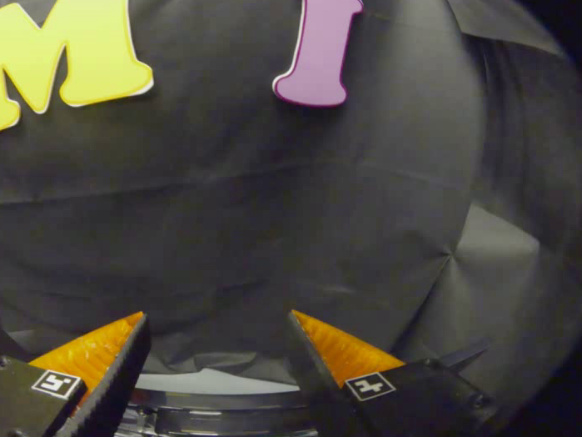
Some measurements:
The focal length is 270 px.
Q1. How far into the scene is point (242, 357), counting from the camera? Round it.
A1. 0.78m

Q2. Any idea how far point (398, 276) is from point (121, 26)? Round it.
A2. 0.74m

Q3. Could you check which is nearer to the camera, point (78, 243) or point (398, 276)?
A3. point (78, 243)

